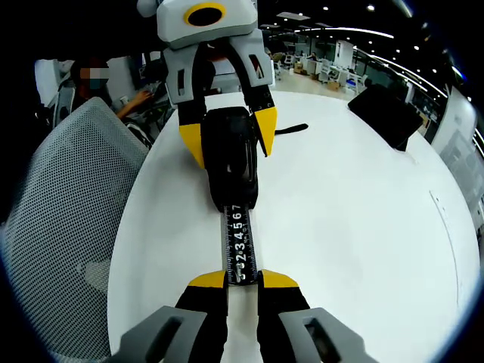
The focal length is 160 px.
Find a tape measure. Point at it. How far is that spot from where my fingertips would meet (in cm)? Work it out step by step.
Where the fingertips would meet: at (248, 264), depth ≈ 12.5 cm
Tape measure: at (236, 223), depth ≈ 14.5 cm
Ahead = object depth - fingertip depth = 14.5 - 12.5 = 2.0 cm
Right of the fingertips ≈ -1.1 cm
Down from the fingertips ≈ -3.3 cm
Distance = √(ahead² + right² + down²) = √(2.0² + (-1.1)² + (-3.3)²) = 4.0 cm
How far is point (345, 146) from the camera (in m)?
0.23
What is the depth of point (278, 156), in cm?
21.9
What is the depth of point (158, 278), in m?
0.12
